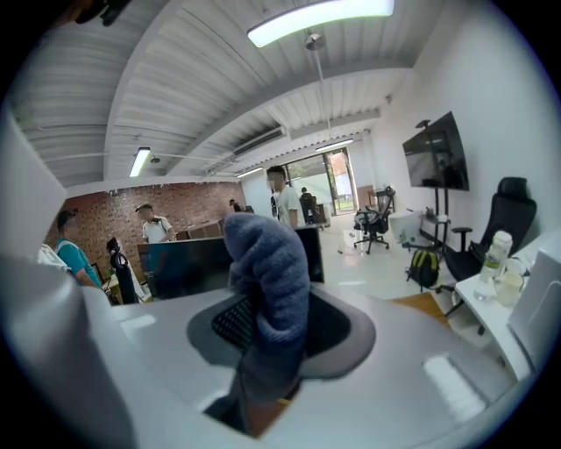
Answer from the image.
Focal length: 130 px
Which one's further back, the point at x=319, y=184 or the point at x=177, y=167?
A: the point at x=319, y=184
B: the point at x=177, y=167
A
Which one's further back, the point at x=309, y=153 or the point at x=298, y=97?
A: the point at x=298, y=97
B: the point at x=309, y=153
B
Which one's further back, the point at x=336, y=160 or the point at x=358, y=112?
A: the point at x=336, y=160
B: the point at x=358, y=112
A
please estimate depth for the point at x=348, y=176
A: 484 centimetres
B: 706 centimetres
A
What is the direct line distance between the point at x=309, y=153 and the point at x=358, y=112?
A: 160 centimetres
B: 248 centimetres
B
